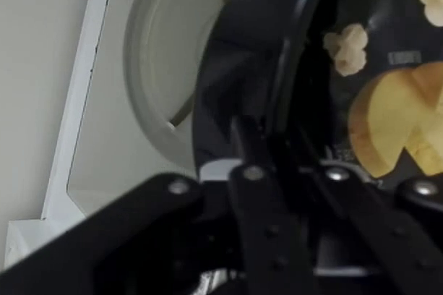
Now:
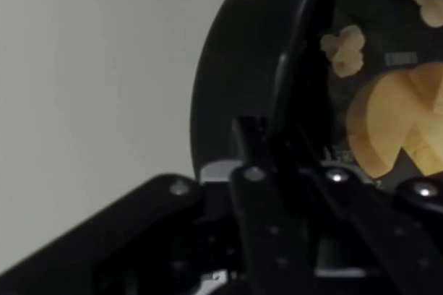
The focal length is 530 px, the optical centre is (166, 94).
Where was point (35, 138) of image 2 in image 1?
out of view
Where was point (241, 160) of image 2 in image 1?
on the gripper
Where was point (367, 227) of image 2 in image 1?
on the gripper
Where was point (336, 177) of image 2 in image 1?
on the gripper
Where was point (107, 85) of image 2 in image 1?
out of view
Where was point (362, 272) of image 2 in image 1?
on the gripper
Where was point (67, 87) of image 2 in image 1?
out of view
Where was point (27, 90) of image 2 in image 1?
out of view
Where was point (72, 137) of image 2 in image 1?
out of view
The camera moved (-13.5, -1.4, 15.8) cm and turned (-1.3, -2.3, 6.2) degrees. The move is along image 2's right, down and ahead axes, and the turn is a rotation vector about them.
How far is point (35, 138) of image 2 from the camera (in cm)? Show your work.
Same point in image 1: out of view, so can't triangulate
Estimated depth ≈ 34.0 cm
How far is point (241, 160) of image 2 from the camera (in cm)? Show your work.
Same point in image 1: it moves with the camera, so can't triangulate
Estimated depth ≈ 14.4 cm
